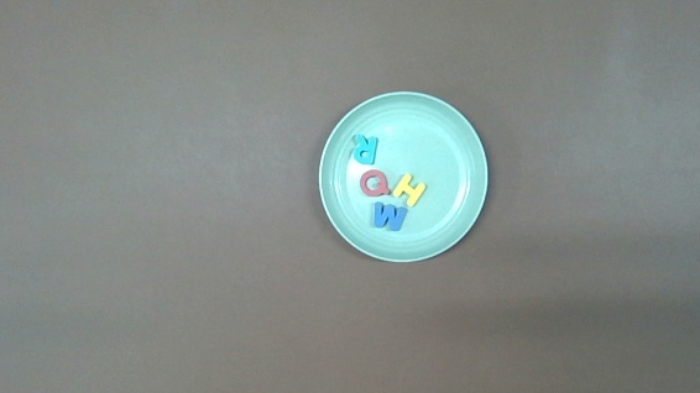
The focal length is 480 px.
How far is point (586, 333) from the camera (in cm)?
61.0
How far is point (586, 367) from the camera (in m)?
0.617
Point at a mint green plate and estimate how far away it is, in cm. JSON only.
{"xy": [426, 141], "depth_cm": 57.8}
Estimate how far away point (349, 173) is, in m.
0.588
